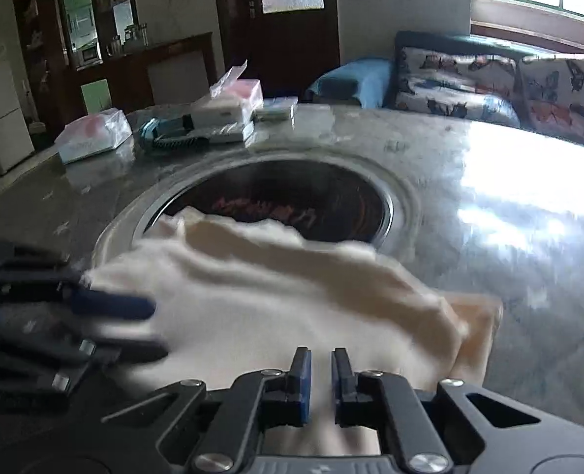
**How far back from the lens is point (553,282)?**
Approximately 22.7 centimeters.

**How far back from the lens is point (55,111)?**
Approximately 352.1 centimeters.

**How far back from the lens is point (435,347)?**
Approximately 17.7 centimeters.

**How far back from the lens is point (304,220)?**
Approximately 33.4 centimeters.

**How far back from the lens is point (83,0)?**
Approximately 311.5 centimeters.

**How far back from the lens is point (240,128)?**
Approximately 51.6 centimeters.

